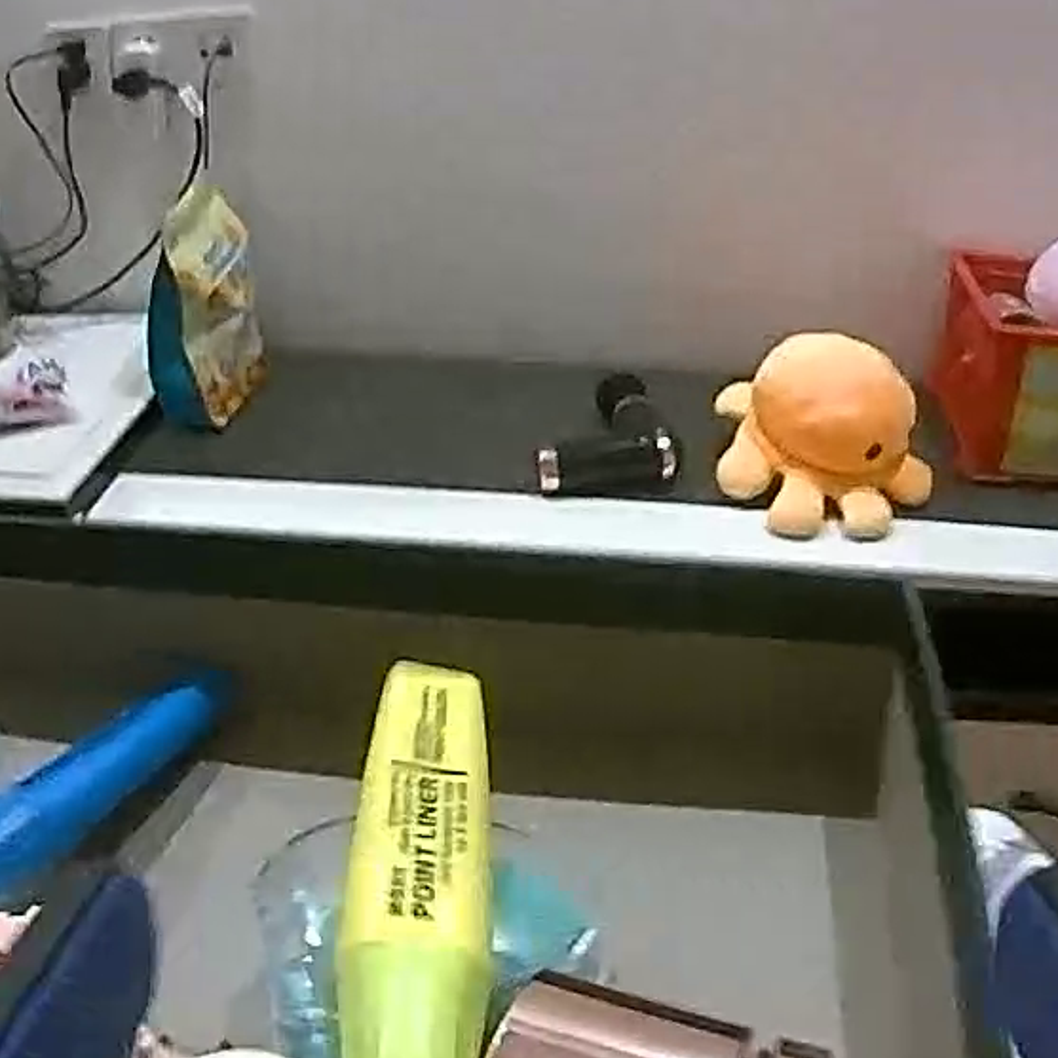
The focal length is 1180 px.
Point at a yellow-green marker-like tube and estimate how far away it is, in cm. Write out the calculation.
Position in the image: (415, 931)
Opposite edges: (342, 902), (489, 902)
Size in the image = 489 - 342 = 147 px
Real size: about 2.4 cm
Depth = focal length * real size / size in the image = 1180 * 2.4 / 147 = 19.3 cm
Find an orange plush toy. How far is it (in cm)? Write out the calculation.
Position in the image: (827, 418)
Opposite edges: (823, 333), (823, 523)
Size in the image = 523 - 333 = 190 px
Real size: about 16.1 cm
Depth = focal length * real size / size in the image = 1180 * 16.1 / 190 = 100.0 cm
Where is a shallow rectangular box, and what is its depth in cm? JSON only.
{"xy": [720, 760], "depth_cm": 28.2}
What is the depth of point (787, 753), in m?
0.279
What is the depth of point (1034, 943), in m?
0.095
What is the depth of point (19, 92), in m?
1.118
